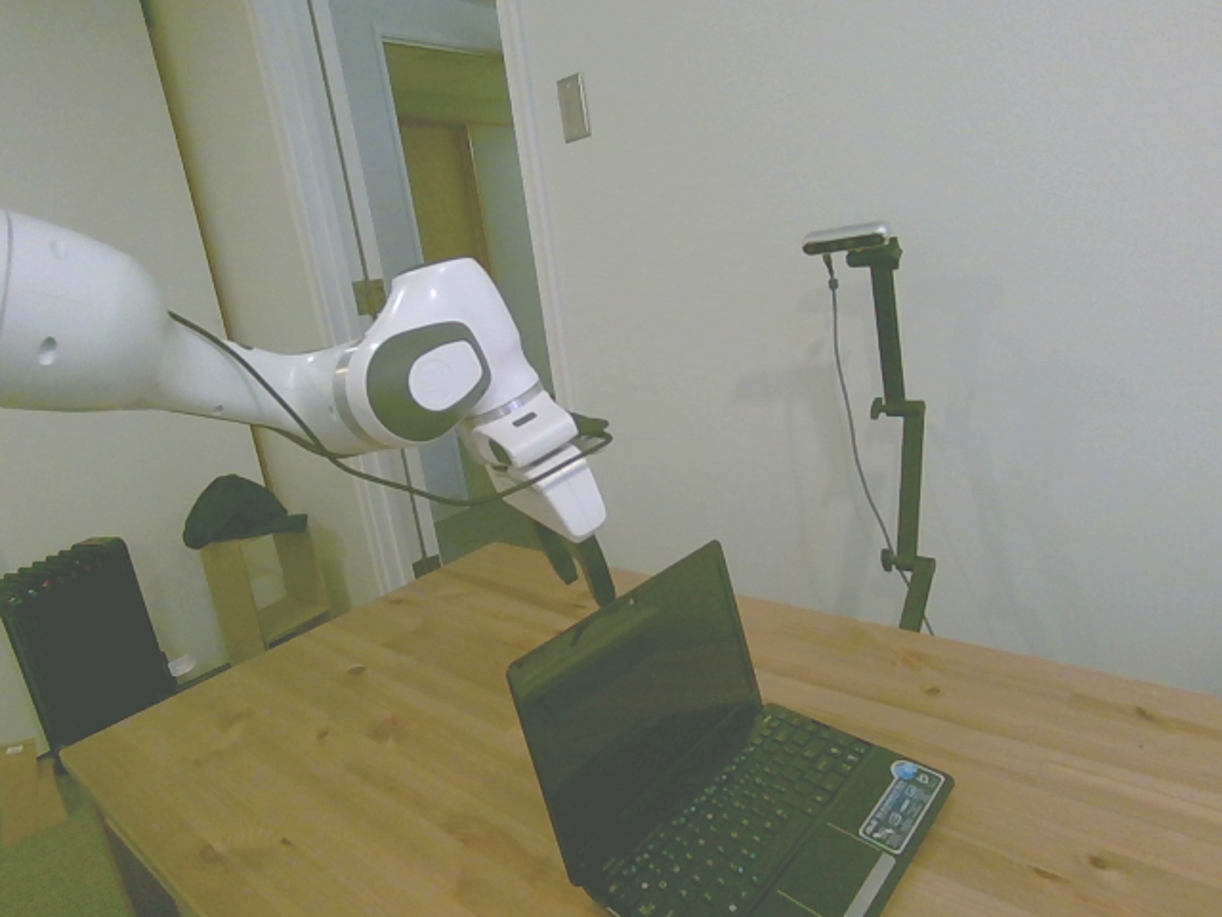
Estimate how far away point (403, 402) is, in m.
0.562
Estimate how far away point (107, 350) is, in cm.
42.0
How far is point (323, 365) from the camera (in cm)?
61.4
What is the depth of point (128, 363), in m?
0.434
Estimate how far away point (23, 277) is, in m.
0.389
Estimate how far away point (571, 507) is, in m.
0.631
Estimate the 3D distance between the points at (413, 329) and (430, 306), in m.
0.031
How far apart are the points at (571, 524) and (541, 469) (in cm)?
5.3
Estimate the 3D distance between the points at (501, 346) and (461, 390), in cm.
6.9
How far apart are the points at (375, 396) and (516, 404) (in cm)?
13.3
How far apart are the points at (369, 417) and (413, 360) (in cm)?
5.5
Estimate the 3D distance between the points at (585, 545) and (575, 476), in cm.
8.5
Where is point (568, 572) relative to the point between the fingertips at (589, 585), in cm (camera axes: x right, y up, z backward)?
-2.3, 0.9, -3.2
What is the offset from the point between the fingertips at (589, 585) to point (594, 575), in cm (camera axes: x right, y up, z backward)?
0.7, 1.9, 6.0
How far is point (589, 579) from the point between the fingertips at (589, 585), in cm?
6.4
